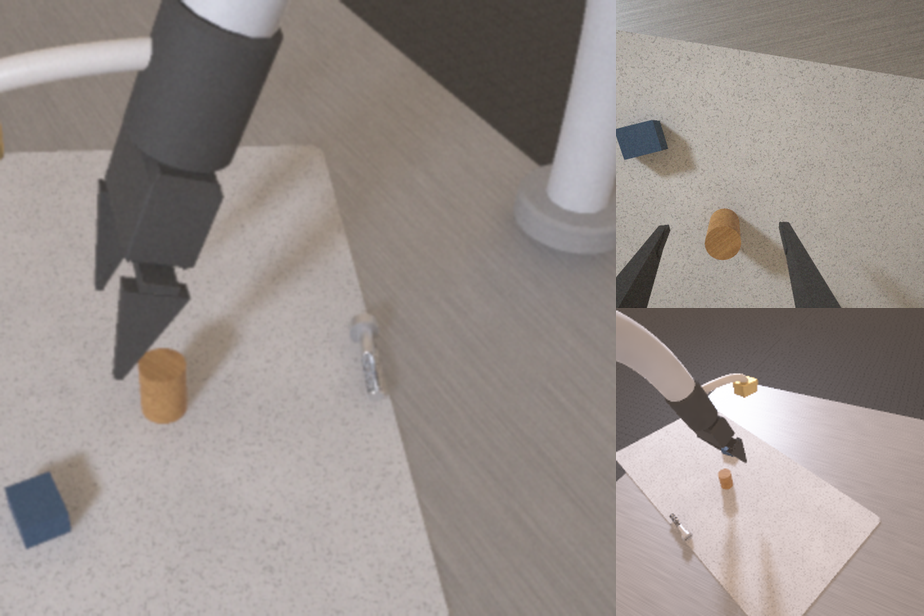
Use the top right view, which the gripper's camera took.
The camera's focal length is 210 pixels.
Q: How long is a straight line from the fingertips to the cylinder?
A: 0.037 meters, roughly.
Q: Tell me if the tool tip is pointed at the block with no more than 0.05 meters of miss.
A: No.
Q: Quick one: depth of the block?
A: Approximately 0.161 meters.
